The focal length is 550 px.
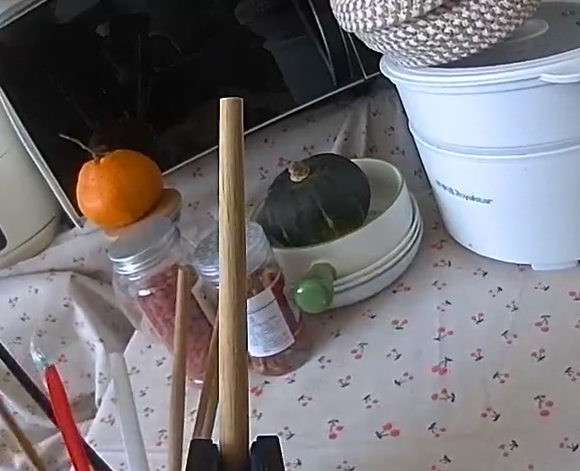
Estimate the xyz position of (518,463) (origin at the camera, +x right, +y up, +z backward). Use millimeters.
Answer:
(146, -136, -302)

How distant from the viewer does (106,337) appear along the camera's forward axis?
25.67 inches

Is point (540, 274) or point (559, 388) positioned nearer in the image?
point (559, 388)

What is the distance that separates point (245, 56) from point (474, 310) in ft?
1.198

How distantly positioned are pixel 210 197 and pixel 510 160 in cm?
38.5

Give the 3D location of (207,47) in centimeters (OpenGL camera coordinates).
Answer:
(-8.6, 20.8, -58.1)

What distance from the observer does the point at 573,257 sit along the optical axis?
0.413 m

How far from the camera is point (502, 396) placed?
0.351 m

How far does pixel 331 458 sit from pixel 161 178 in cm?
30.2

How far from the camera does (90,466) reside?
0.260 m

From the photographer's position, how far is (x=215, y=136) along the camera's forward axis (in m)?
0.622

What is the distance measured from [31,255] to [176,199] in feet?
0.917

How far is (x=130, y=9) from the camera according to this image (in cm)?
53.7

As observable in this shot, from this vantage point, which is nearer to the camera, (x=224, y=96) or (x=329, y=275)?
(x=329, y=275)

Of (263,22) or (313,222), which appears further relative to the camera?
(263,22)

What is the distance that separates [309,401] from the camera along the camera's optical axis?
1.363 ft

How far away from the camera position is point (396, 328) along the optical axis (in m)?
0.449
